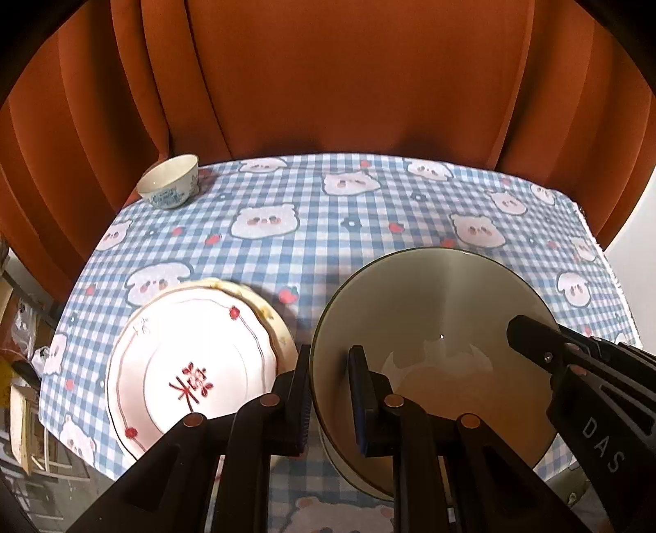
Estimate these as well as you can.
(1) How far from the camera would you say the spot at (x=522, y=392) is? I need it in cm.
Solution: Around 9.9 centimetres.
(2) How far from the camera would you say the spot at (x=283, y=353) is? I need it in cm.
Solution: Around 19.4 centimetres.
(3) How far from the camera would you say the spot at (x=308, y=90) is? I need it in cm.
Solution: Around 35.0 centimetres.
